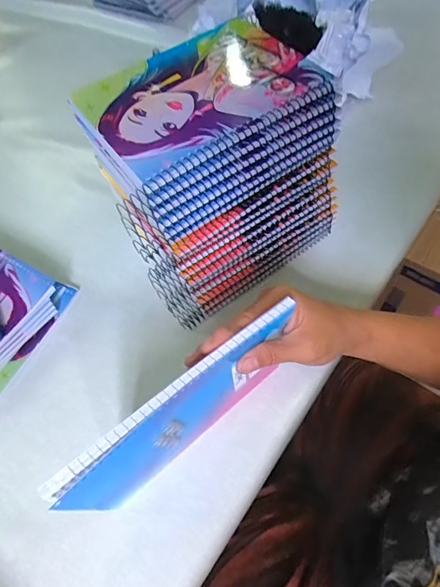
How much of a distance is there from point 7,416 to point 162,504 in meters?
0.183

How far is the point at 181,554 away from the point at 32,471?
0.518 feet

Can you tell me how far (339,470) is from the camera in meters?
0.480

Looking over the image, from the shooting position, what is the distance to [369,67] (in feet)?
1.860

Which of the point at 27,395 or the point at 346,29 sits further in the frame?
the point at 346,29

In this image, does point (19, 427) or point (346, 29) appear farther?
point (346, 29)

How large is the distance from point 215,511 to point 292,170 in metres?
0.316

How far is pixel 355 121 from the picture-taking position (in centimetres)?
56.7

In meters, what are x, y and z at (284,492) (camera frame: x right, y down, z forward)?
(0.081, 0.252, 0.496)

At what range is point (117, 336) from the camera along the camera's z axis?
431 millimetres

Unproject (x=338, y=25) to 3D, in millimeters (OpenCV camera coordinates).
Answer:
(167, -375, 551)

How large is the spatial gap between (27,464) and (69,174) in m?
0.368

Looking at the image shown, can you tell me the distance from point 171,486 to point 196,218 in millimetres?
238

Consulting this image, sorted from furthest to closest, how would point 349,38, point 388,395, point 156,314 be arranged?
point 349,38
point 388,395
point 156,314

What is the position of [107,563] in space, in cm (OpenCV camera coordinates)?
(-9.4, 22.6, 32.8)

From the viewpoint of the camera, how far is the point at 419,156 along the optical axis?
548mm

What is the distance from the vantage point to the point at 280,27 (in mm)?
640

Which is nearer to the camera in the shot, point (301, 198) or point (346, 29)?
point (301, 198)

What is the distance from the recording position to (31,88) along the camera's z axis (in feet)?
2.487

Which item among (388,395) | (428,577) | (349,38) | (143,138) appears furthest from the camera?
(349,38)

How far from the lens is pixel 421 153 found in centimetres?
54.6

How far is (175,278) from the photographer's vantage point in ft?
1.226

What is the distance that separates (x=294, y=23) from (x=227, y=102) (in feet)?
1.396
